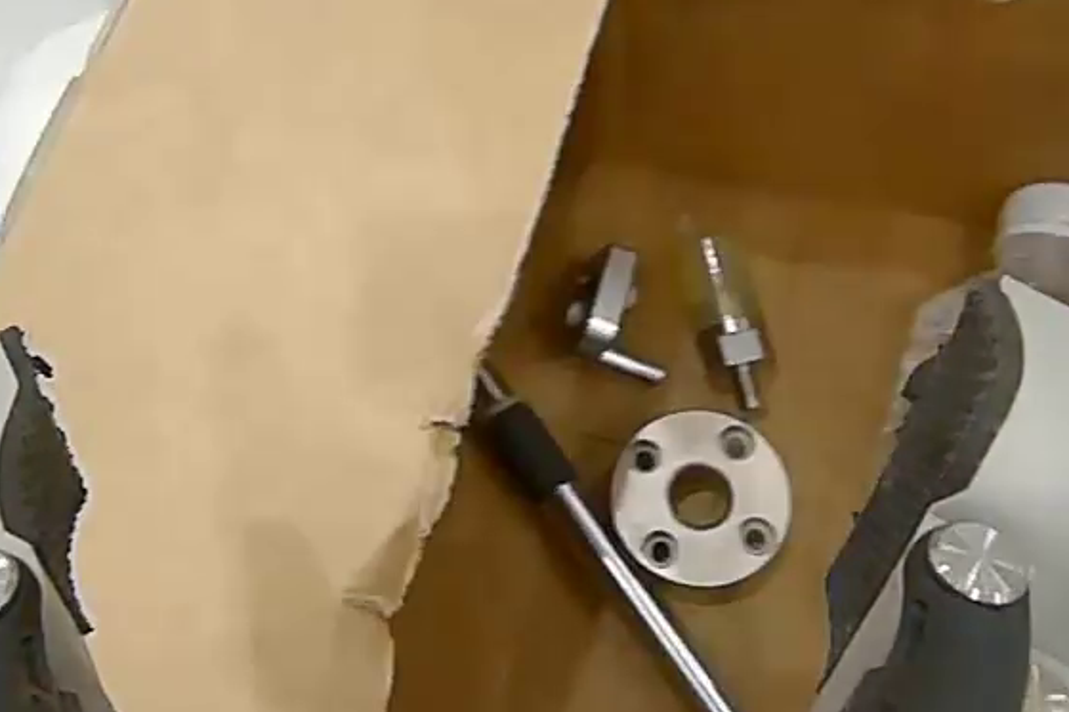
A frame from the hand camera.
* **the round metal flange span across (cm):** 6
* **the round metal flange located at (701, 501) to the slim steel rod located at (632, 590) straight line (cm):** 4
